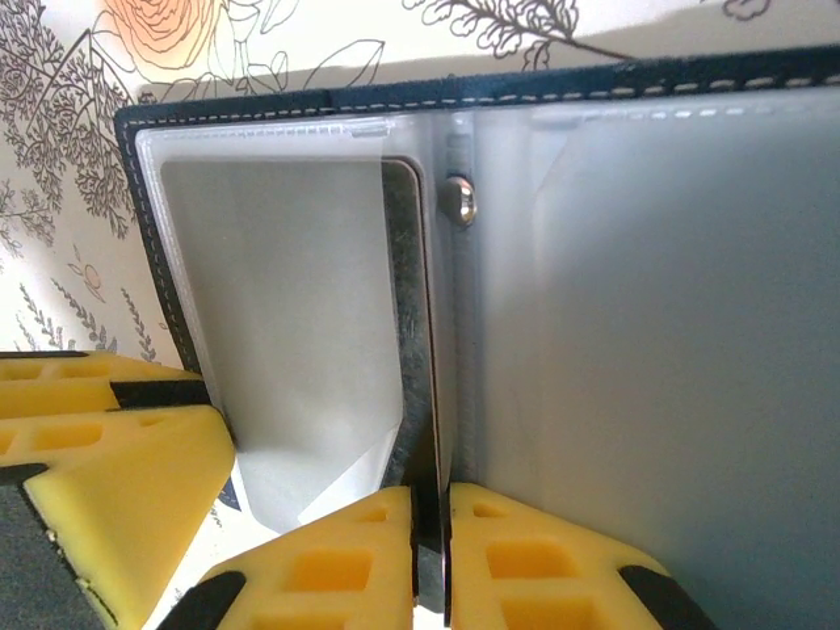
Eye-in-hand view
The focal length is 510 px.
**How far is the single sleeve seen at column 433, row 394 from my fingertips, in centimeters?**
The gap is 2.6 centimeters.

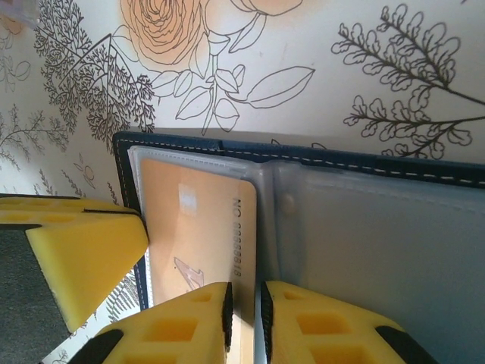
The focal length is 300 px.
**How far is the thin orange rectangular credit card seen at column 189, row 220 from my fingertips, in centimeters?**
The gap is 3.2 centimeters.

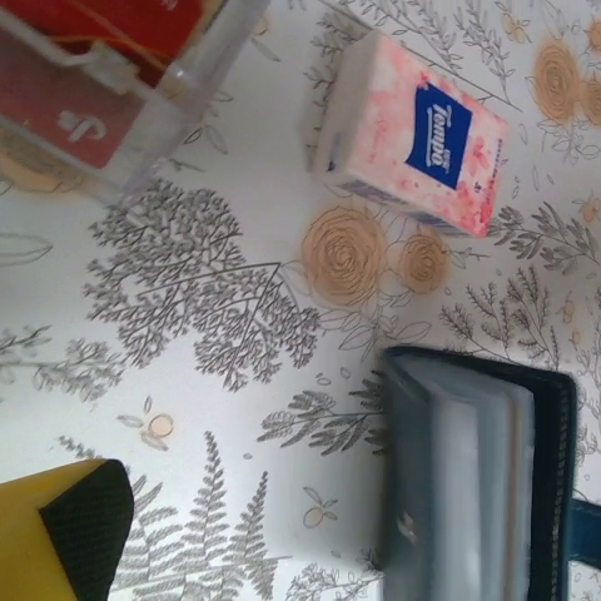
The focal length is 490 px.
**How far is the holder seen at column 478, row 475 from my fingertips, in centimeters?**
The gap is 6.8 centimeters.

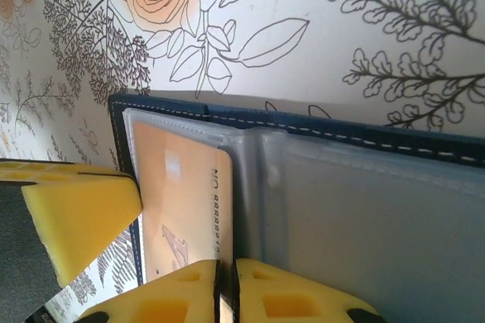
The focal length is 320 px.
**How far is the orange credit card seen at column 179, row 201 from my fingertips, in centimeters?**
The gap is 2.6 centimeters.

